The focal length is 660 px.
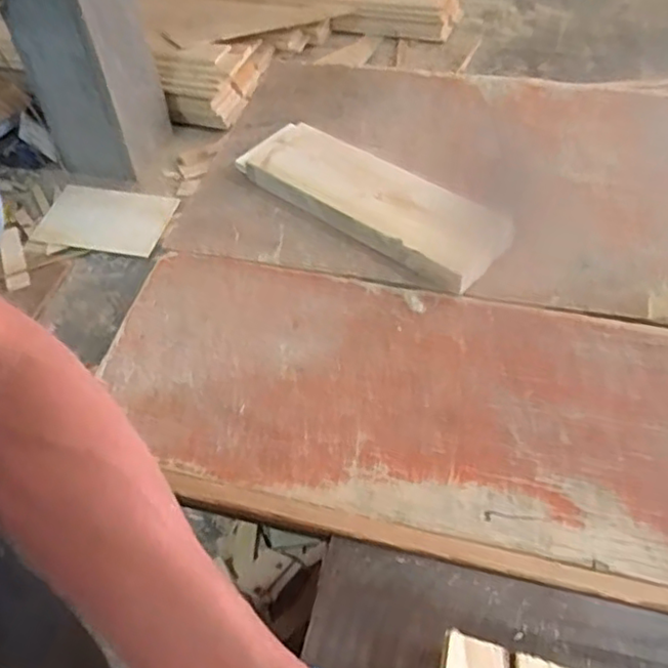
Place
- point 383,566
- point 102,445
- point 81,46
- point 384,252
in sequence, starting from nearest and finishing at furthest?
point 102,445 → point 383,566 → point 384,252 → point 81,46

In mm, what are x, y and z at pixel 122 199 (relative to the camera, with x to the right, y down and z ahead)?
(-658, -418, 2042)

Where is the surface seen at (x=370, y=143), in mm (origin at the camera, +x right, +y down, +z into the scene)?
(43, -228, 803)

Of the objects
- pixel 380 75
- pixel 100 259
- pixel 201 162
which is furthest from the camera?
pixel 201 162

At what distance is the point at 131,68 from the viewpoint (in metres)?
1.874

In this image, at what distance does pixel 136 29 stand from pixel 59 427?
1827 millimetres

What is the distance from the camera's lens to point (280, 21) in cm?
236.5

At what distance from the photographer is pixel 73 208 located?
206.4 centimetres

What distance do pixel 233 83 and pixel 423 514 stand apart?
1.949 m

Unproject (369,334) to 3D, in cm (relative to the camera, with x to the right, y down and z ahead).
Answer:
(3.3, 0.1, 61.6)

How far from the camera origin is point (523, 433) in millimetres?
539

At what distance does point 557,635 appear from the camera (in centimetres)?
44.8

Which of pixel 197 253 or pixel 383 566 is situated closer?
pixel 383 566

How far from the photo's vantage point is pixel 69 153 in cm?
195.1

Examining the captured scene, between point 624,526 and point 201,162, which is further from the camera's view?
point 201,162

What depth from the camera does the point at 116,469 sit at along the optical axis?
12.97 inches

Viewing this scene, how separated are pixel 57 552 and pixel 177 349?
0.301m

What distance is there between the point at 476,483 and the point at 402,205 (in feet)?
1.008

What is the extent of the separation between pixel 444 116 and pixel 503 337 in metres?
0.360

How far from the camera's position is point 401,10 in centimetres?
232.0

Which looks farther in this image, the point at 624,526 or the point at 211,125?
the point at 211,125

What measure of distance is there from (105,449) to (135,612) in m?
0.081

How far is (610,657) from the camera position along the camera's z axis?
0.438m
